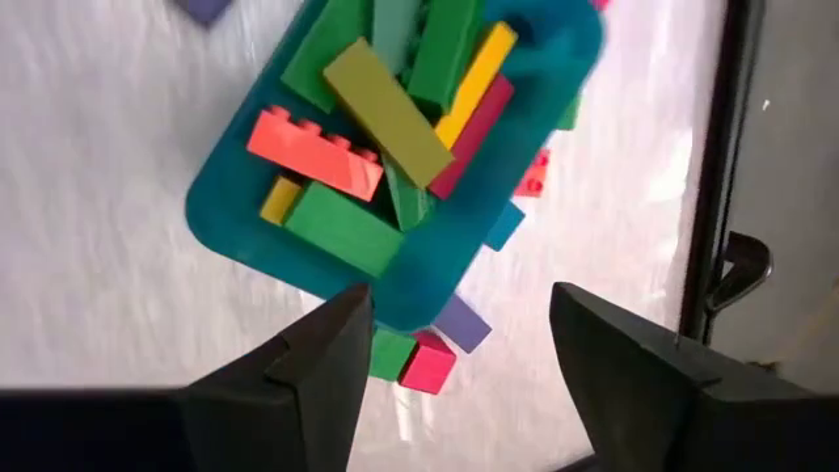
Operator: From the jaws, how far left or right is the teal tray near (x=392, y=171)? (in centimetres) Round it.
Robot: 2 centimetres to the left.
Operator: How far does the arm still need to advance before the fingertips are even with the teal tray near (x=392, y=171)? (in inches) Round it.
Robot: 5 inches.
